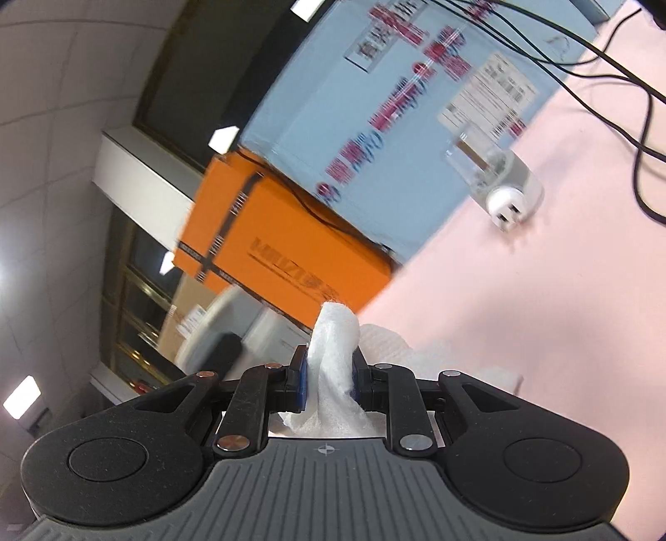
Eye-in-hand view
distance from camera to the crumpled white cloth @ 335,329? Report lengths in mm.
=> Around 124 mm.
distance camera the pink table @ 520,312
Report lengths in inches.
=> Depth: 6.5 in.
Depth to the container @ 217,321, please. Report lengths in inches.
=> I'd say 7.8 in.
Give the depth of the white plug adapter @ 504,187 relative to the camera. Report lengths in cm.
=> It's roughly 20.3 cm from the lens.
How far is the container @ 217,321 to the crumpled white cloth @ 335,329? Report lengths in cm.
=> My estimate is 10.5 cm.
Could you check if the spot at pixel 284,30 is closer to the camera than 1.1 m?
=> No.
